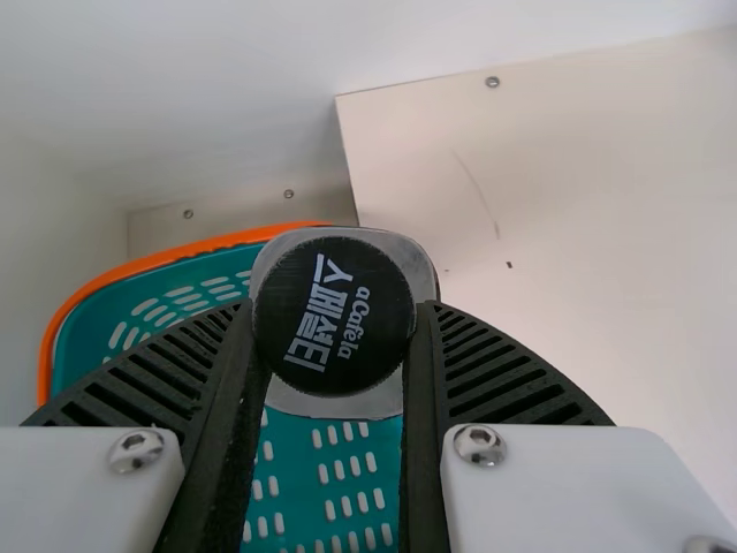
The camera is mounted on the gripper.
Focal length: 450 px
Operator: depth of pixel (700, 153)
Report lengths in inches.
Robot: roughly 17 inches
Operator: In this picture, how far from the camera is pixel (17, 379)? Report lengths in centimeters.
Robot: roughly 40 centimeters
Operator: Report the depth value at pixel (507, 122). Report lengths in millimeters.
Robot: roughly 460 millimeters
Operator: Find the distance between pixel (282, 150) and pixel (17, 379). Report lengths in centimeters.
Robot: roughly 36 centimeters
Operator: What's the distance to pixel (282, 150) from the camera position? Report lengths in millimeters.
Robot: roughly 548 millimeters
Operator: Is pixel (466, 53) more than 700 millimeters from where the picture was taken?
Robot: no
